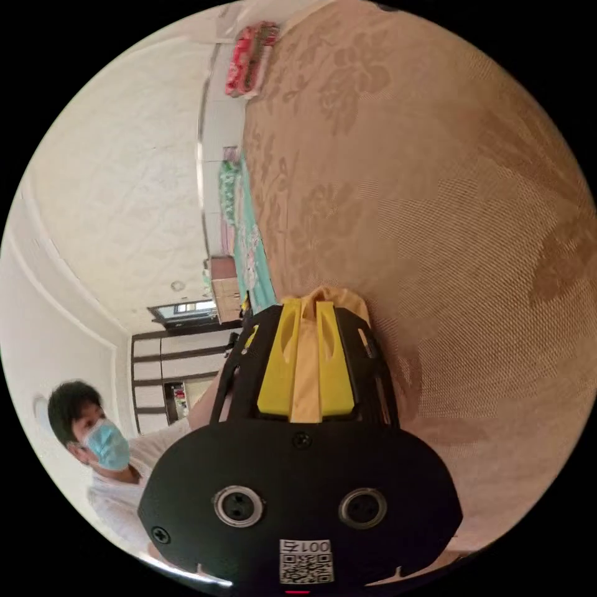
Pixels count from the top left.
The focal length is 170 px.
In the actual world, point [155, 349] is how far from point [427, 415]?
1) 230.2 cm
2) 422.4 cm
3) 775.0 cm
2

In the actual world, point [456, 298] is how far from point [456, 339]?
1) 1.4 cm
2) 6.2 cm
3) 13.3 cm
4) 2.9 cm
4

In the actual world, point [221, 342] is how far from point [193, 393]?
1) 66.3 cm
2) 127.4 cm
2

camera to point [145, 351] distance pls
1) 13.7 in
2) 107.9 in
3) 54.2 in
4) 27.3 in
2

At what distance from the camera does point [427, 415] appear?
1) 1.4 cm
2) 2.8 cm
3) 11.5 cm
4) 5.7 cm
3

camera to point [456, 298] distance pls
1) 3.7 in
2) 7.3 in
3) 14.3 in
1

